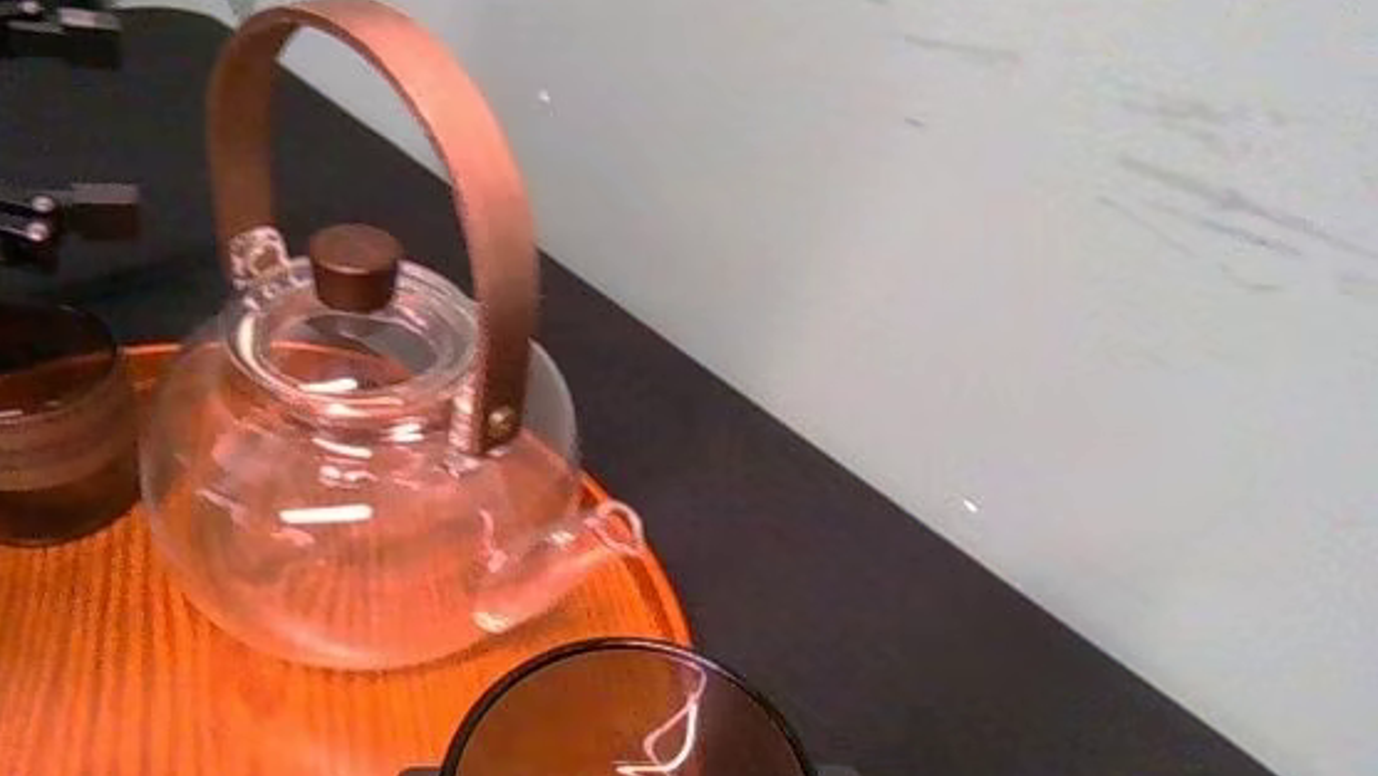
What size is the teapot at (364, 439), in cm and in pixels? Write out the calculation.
Actual size ~ 18.5 cm
Edge pixels: (228, 44), (439, 655)
Size in pixels = sqrt((439 - 228)**2 + (655 - 44)**2) = 646 px
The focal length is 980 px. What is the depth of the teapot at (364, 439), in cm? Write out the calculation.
Depth = focal length * actual size / size in pixels = 980 * 18.5 / 646 = 28.1 cm
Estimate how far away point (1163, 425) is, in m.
0.331
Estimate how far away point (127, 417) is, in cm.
33.7
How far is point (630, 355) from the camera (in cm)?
48.3
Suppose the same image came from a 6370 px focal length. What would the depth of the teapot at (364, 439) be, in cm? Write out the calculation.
Depth = focal length * actual size / size in pixels = 6370 * 18.5 / 646 = 182.4 cm
